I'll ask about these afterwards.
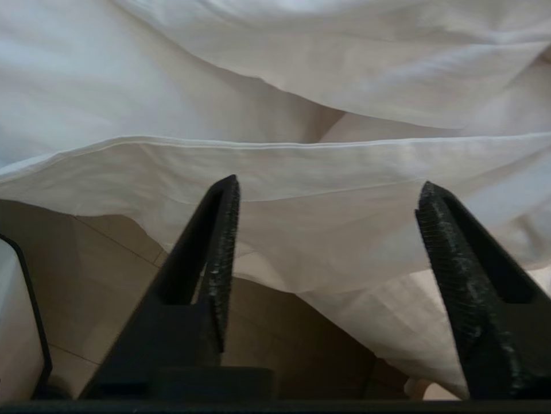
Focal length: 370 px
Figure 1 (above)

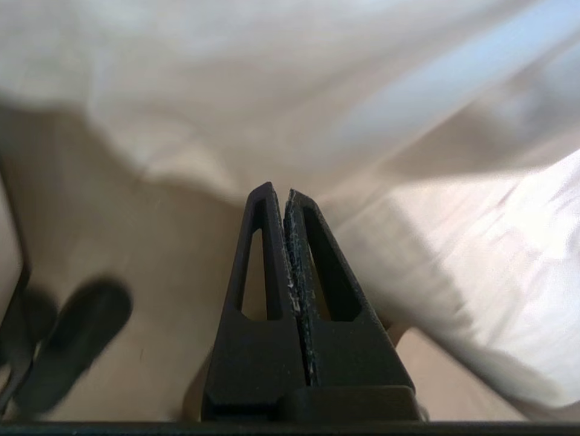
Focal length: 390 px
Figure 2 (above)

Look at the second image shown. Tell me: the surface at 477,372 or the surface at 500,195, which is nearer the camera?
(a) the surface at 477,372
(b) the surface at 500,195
b
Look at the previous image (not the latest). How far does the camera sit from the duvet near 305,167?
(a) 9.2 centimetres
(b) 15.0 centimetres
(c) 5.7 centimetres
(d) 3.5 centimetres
b
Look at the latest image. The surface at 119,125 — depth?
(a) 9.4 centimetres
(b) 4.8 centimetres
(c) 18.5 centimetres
c
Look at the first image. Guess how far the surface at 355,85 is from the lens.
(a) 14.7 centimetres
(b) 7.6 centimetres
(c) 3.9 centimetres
a
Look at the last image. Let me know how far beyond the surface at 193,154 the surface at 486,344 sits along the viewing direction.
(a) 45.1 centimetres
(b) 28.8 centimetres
b
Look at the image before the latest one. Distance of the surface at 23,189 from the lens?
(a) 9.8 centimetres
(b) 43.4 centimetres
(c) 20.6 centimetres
c
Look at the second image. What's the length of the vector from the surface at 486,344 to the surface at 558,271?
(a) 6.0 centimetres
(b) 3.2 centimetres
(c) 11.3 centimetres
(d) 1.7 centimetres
c
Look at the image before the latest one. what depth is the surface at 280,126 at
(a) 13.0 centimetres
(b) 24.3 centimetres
b
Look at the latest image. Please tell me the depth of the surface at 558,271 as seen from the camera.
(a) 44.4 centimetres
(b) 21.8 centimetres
a
